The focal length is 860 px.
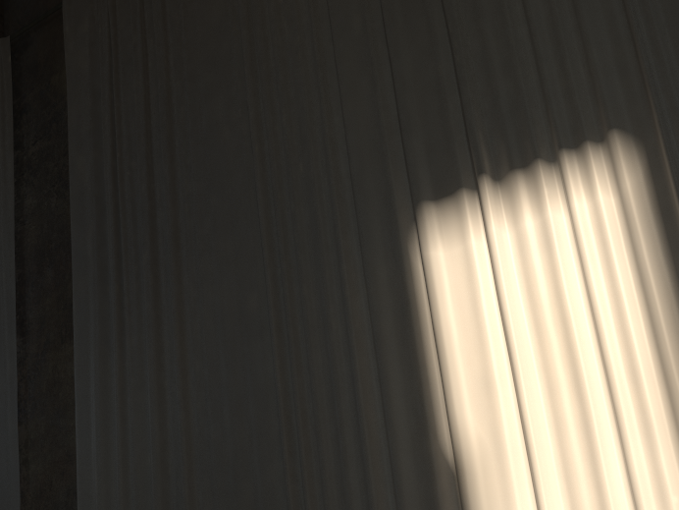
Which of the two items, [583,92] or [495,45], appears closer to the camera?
[583,92]

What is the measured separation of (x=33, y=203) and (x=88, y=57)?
180 cm

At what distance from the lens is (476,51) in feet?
23.9

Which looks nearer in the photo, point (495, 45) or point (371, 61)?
point (495, 45)

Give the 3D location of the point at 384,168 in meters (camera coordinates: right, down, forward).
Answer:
(0.38, -0.72, 7.44)

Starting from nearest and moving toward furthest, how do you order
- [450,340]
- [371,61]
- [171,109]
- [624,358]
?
[624,358], [450,340], [371,61], [171,109]

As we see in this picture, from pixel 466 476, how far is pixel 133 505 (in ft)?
11.5

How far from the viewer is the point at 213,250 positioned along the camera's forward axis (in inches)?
326

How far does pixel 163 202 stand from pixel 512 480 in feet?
15.4

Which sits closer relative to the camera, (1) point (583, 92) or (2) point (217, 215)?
(1) point (583, 92)

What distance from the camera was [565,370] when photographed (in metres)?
6.11

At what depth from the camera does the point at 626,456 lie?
5666 millimetres

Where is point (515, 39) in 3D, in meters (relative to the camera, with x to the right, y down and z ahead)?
(1.40, -1.70, 7.06)

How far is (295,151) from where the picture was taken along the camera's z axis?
8.07 meters

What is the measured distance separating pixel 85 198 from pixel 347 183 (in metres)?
3.40

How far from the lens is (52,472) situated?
8.98m

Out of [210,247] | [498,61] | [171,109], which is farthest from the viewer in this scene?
[171,109]

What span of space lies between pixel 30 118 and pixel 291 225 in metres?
4.61

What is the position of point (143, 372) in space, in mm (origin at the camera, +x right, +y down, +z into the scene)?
(-1924, 1156, 8433)

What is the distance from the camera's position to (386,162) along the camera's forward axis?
7411 mm

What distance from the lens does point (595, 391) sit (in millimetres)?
5948

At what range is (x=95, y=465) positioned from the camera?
836 cm

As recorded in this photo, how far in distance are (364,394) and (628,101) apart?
2.99 metres
